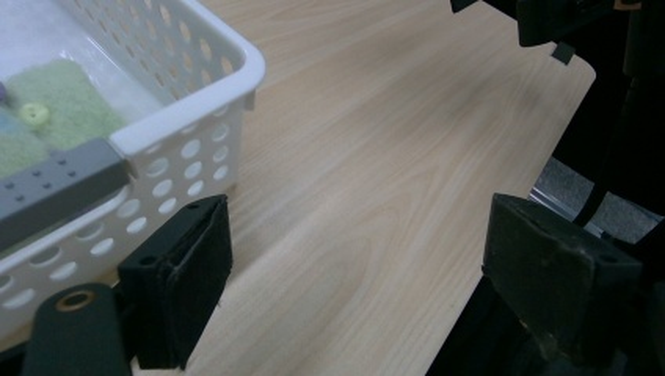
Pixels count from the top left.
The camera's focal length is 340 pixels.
[INFO] viewer distance to the surface at column 339, row 237: 190 millimeters
[INFO] farthest of the surface at column 29, row 63 and the surface at column 236, row 126: The surface at column 29, row 63
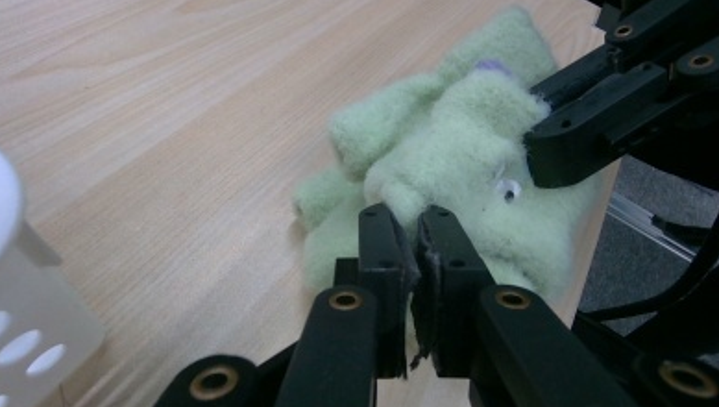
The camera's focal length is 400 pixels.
[INFO] viewer distance to the surface at column 418, row 126: 110 millimeters
[INFO] farthest of the surface at column 588, row 65 and the surface at column 209, row 215: The surface at column 209, row 215
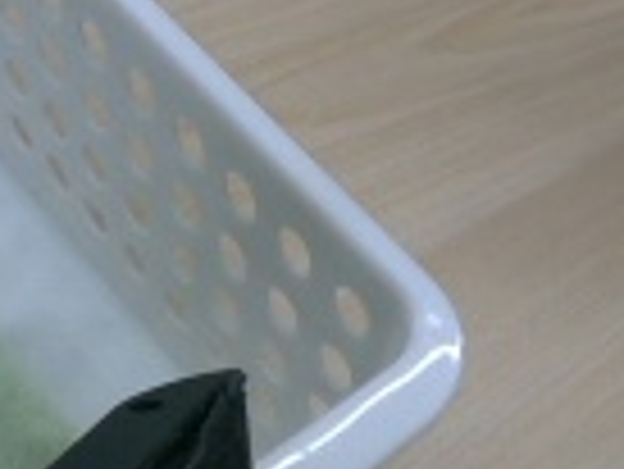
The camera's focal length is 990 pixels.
[INFO] viewer distance to the surface at column 480, row 348: 249 millimeters
[INFO] farthest of the surface at column 348, row 211 and the surface at column 425, row 143: The surface at column 425, row 143
